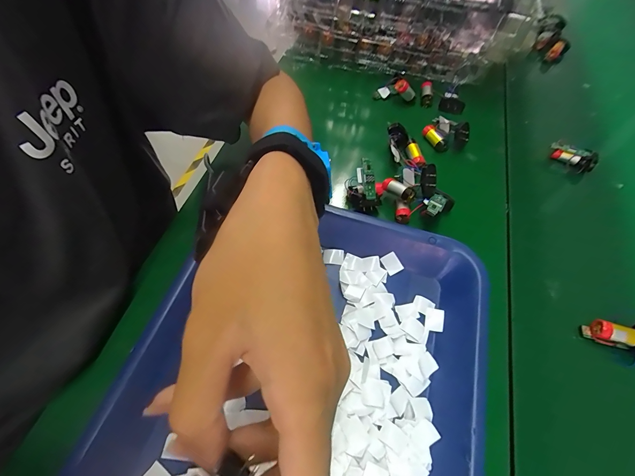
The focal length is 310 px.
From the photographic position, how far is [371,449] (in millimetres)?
223

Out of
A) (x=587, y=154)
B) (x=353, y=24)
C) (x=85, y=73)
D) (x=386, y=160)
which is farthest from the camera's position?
(x=386, y=160)

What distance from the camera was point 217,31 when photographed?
0.756 ft

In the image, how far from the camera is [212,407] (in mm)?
123

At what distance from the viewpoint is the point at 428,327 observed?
0.27m

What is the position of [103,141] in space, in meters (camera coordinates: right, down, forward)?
(-0.154, -0.069, 0.223)

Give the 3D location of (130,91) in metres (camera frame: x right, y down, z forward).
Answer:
(-0.133, -0.105, 0.223)

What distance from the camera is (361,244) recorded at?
0.988 feet

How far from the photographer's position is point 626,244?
39.4cm

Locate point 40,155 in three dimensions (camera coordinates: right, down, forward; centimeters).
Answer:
(-15.4, -4.6, 17.3)

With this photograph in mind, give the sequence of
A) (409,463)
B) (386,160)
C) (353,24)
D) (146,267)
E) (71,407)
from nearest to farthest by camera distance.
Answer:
(409,463) < (71,407) < (146,267) < (353,24) < (386,160)

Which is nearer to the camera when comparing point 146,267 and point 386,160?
point 146,267

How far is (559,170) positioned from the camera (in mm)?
402

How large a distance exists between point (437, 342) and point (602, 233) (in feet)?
1.07

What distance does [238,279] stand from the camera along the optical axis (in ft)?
0.41

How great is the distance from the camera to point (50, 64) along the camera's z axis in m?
0.18

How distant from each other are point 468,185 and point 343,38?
26.4cm

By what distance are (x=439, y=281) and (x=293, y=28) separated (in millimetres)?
426

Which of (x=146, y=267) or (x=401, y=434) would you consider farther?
(x=146, y=267)

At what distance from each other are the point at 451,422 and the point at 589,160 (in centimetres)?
35.8

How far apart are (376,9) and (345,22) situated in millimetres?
45

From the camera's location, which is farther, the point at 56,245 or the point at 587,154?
the point at 587,154

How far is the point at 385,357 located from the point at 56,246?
0.25 metres
